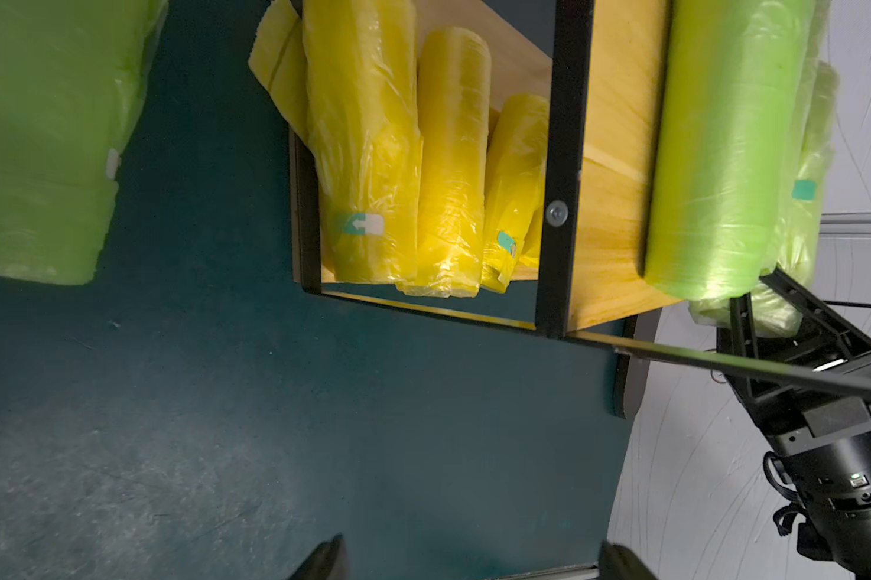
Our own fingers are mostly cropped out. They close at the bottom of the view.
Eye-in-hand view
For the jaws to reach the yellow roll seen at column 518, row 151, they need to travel 1 in to the right, 3 in up and 10 in forward.
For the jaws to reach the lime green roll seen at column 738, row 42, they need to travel 3 in to the right, 4 in up and 4 in forward.
